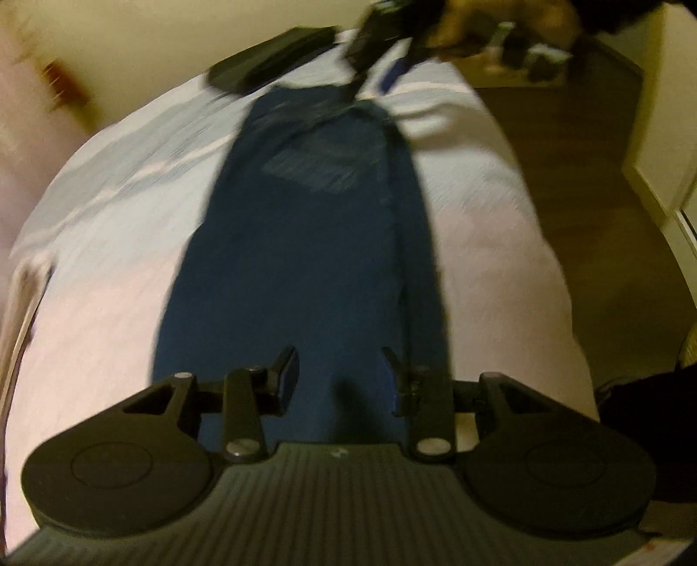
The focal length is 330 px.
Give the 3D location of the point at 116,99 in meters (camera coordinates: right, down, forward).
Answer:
(-1.434, -1.165, 1.413)

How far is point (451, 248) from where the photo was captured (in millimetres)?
232

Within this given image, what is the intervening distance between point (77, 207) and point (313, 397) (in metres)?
0.846

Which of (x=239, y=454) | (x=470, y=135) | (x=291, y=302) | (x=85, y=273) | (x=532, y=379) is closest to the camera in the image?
(x=239, y=454)

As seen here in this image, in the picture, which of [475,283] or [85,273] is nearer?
[475,283]

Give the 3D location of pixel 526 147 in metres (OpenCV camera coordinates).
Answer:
(0.818, -0.619, 1.212)

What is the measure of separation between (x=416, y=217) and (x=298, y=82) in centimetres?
45.4

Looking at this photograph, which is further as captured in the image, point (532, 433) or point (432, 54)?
point (432, 54)

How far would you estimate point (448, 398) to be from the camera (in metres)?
0.084

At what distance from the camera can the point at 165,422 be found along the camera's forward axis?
66 millimetres

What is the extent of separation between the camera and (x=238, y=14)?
113.6cm

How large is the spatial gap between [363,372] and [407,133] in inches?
10.61

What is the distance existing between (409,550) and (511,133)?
5.447 ft

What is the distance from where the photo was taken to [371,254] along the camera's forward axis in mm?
233

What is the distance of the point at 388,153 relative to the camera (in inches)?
11.70

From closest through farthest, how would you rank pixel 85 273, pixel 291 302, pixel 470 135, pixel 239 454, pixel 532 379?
pixel 239 454, pixel 532 379, pixel 291 302, pixel 470 135, pixel 85 273

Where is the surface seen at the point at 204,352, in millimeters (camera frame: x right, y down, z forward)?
(-104, 49, 221)

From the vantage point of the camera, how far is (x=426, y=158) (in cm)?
29.6

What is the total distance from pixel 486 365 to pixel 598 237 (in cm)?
112.1

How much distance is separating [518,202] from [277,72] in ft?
1.921

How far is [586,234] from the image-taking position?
927 millimetres

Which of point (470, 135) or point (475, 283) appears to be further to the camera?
point (470, 135)

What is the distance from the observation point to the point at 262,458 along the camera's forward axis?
0.061 m
